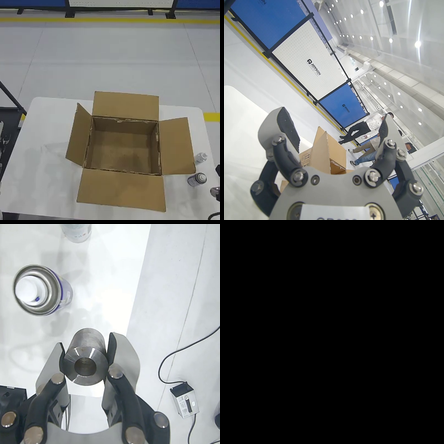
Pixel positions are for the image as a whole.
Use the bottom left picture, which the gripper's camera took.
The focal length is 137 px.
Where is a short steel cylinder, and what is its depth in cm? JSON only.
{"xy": [86, 360], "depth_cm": 11.0}
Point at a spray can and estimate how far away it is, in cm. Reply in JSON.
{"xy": [42, 290], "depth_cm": 11.0}
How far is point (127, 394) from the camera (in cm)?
7.5
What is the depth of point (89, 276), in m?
0.201
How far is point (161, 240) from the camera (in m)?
0.638
